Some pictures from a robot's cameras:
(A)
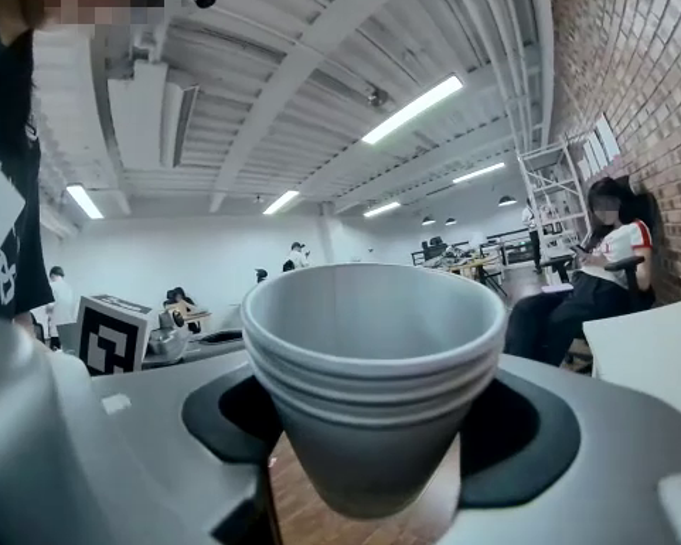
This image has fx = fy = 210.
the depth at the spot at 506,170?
11 feet
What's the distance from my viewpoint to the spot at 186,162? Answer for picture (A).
8 feet
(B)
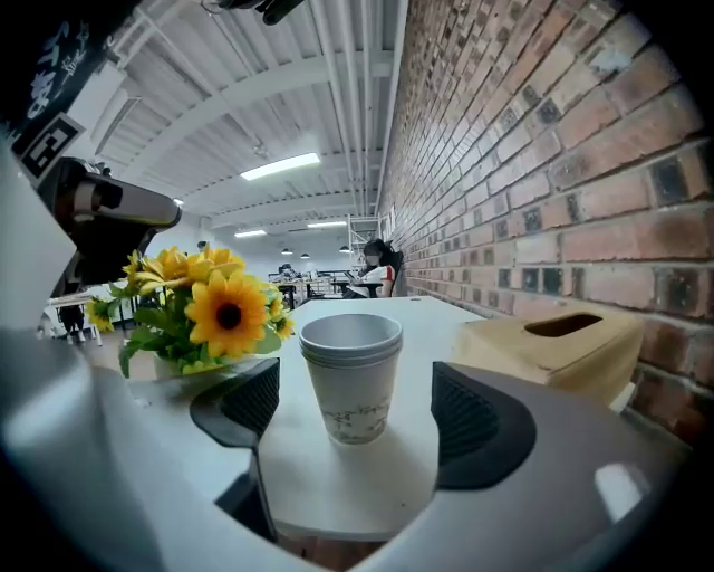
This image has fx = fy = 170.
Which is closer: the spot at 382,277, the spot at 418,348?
the spot at 418,348
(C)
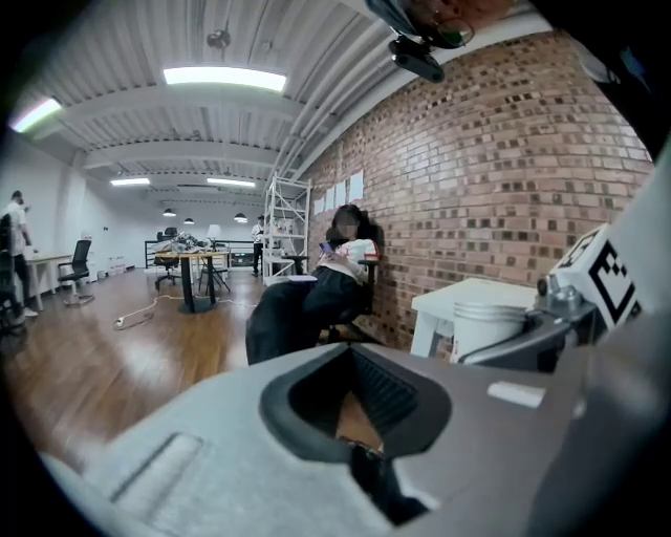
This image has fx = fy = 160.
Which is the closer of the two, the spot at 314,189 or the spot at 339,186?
the spot at 339,186
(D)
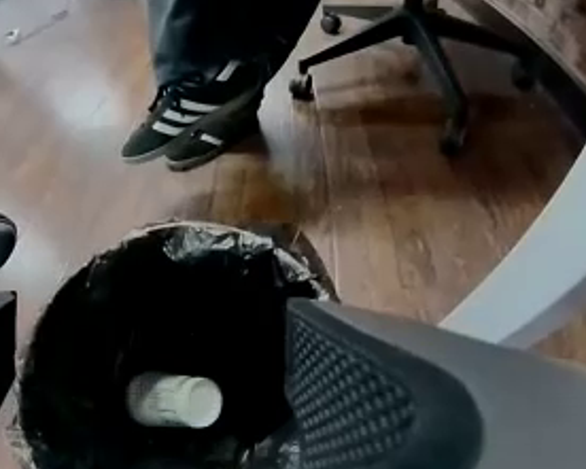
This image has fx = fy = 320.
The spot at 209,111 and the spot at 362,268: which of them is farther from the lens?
the spot at 362,268
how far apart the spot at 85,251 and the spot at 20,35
7 feet
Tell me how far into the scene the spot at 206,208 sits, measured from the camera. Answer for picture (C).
11 feet
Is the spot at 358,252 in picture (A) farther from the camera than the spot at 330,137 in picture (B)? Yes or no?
yes
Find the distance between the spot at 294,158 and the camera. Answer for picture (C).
8 feet
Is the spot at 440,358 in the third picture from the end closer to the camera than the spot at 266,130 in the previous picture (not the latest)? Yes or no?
yes
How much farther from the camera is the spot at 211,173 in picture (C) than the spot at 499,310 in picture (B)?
9 feet
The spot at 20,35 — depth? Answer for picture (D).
4 feet
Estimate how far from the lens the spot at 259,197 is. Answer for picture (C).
14 feet
